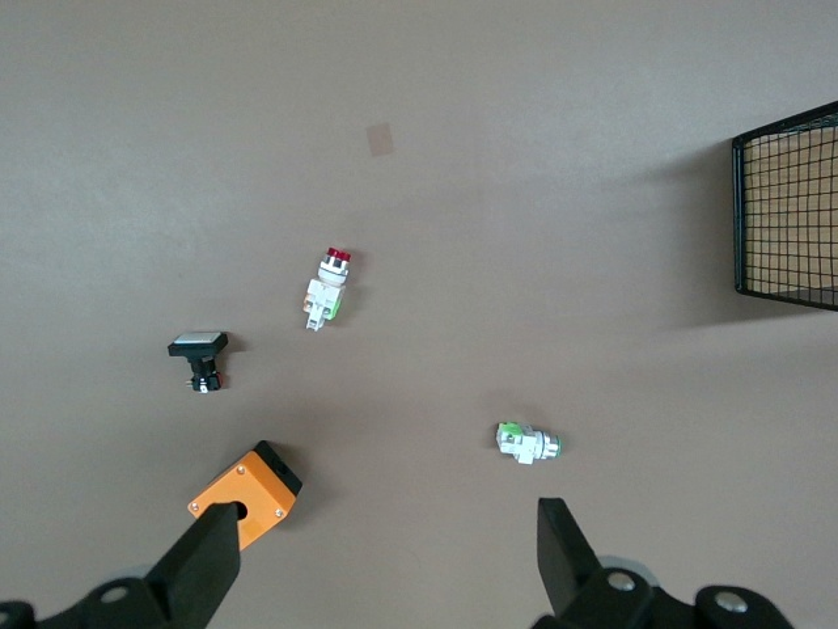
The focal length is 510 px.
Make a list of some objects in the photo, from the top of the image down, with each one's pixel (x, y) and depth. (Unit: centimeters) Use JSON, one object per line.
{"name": "black wire basket", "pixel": [786, 171], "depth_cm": 49.6}
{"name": "orange and black block", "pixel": [263, 489], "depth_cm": 50.4}

